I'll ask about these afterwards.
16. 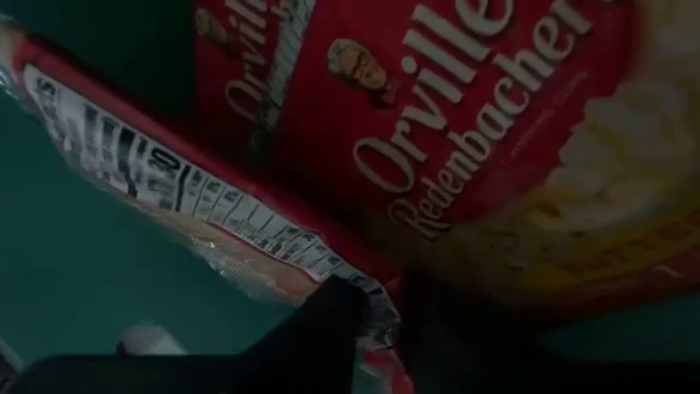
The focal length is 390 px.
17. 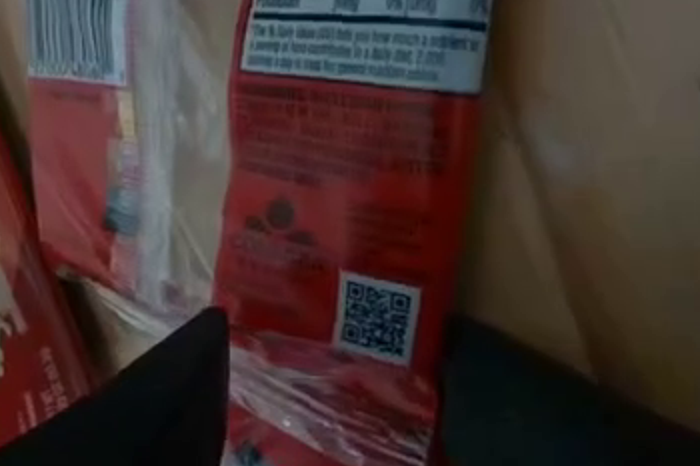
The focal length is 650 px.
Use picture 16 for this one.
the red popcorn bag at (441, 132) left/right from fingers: right 0.8 cm
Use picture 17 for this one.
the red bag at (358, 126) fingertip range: 3.8 cm
